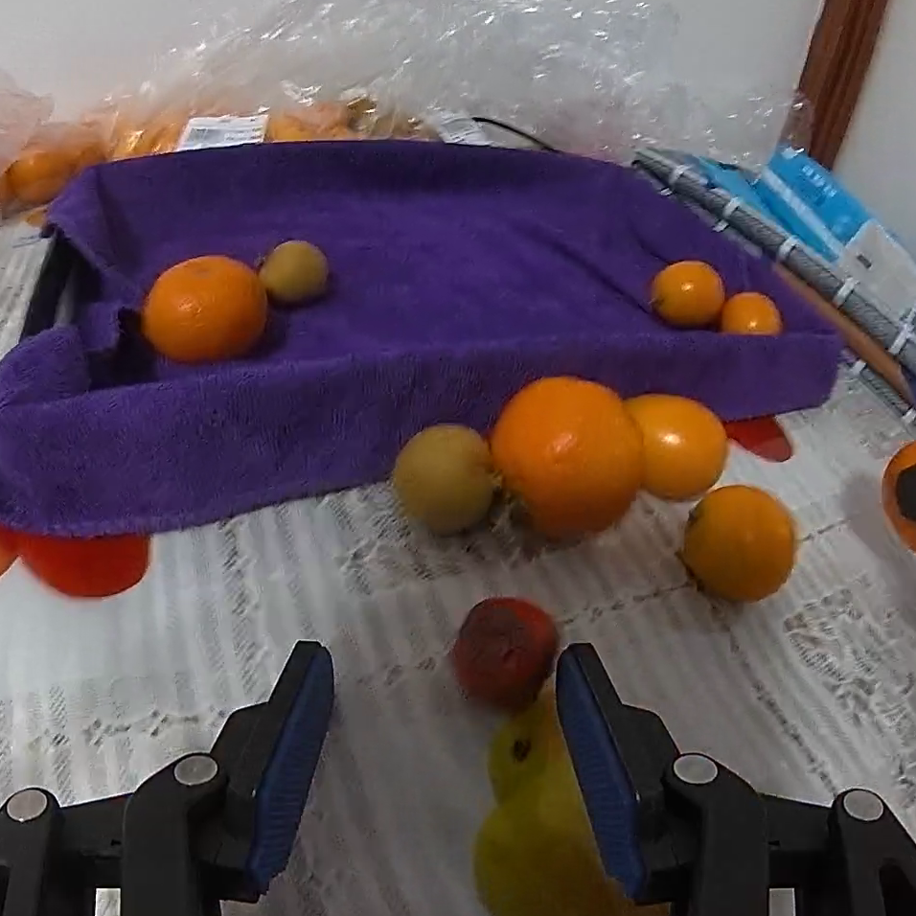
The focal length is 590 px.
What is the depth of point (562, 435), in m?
0.140
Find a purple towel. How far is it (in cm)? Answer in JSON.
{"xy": [483, 272], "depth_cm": 25.2}
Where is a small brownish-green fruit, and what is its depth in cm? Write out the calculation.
Position in the image: (446, 484)
Edge pixels: (422, 431), (470, 527)
Size in the image = √((470 − 422)² + (527 − 431)²) = 107 px
True size ≈ 2.7 cm
Distance from the camera = focal length × true size / size in the image = 590 × 2.7 / 107 = 14.9 cm
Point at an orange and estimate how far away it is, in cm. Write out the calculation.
Position in the image: (568, 453)
Edge pixels: (529, 384), (609, 525)
Size in the image = √((609 − 529)² + (525 − 384)²) = 162 px
True size ≈ 4.2 cm
Distance from the camera = focal length × true size / size in the image = 590 × 4.2 / 162 = 15.3 cm
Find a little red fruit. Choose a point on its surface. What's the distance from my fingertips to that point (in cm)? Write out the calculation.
Where the fingertips would meet: at (444, 660), depth ≈ 13.1 cm
Little red fruit: at (504, 648), depth ≈ 12.0 cm
Ahead = object depth − fingertip depth = 12.0 − 13.1 = -1.1 cm
Right of the fingertips ≈ 1.2 cm
Down from the fingertips ≈ -0.5 cm
Total distance = √(ahead² + right² + down²) = √((-1.1)² + 1.2² + (-0.5)²) = 1.7 cm
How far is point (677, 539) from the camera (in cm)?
17.3
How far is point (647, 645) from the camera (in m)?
0.146
